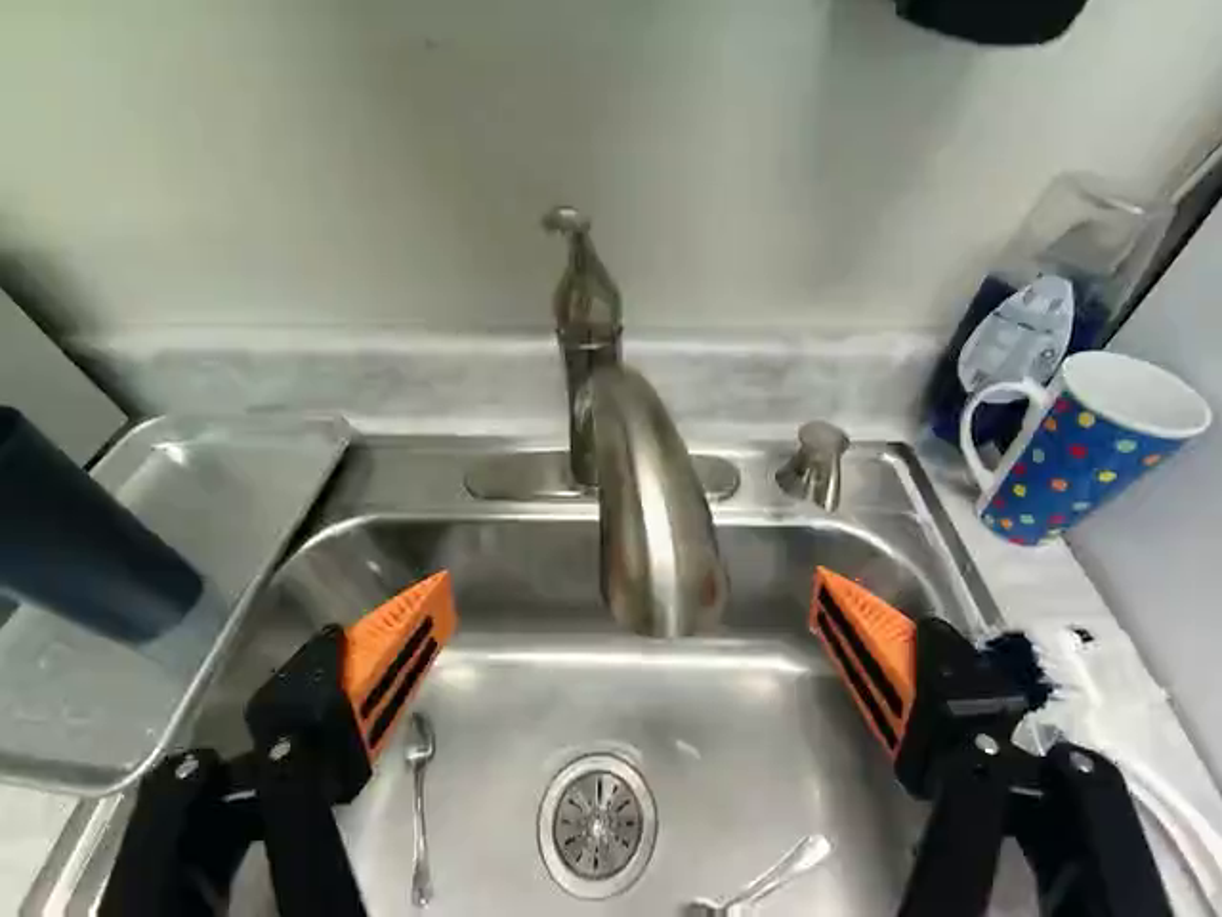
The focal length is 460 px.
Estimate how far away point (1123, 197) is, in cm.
34.0
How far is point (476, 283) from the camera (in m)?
0.406
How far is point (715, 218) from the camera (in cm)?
36.3
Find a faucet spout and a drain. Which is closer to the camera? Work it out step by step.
Faucet spout: pixel (653, 518), depth ≈ 17.0 cm
Drain: pixel (596, 824), depth ≈ 44.1 cm
Compare the depths: 17.0 < 44.1
Answer: faucet spout
